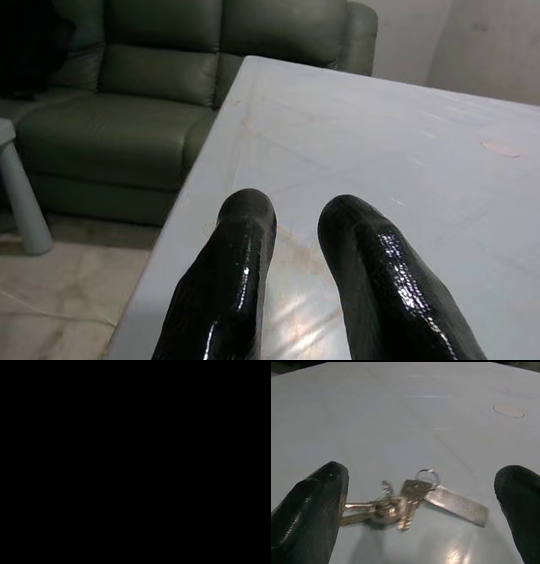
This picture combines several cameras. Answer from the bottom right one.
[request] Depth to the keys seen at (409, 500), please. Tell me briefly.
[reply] 19.4cm.
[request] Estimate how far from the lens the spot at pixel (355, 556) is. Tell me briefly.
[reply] Looks like 15.3cm.
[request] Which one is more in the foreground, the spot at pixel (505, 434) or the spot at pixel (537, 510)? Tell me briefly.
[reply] Looks like the spot at pixel (537, 510).
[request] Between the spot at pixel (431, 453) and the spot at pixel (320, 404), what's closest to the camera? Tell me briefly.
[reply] I'd say the spot at pixel (431, 453).
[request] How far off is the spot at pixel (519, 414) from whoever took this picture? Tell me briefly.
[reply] Approximately 37.8cm.
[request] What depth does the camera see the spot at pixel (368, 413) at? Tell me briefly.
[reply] Its depth is about 32.9cm.
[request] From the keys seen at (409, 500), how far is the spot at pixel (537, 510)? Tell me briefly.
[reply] Best guess: 12.8cm.
